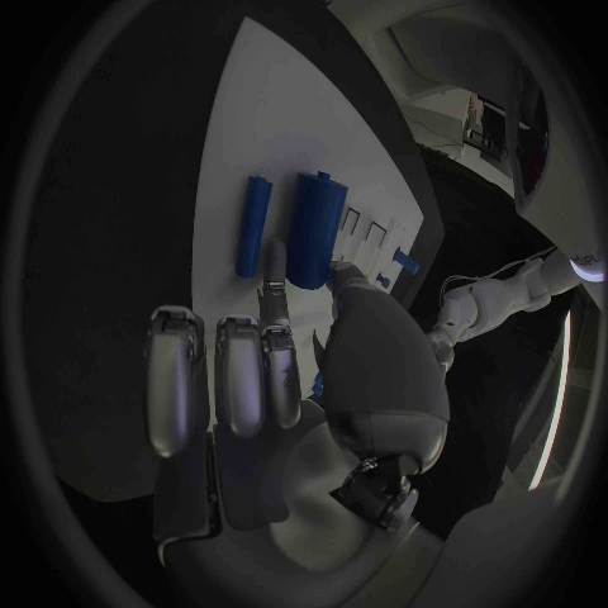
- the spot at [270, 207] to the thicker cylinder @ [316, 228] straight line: 0.03 m
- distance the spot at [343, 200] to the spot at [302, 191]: 0.03 m
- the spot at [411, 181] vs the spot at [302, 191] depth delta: 0.10 m
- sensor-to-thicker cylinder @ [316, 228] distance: 0.10 m
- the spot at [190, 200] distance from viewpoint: 0.08 m
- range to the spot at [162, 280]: 0.09 m
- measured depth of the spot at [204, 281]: 0.11 m
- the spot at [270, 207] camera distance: 0.11 m
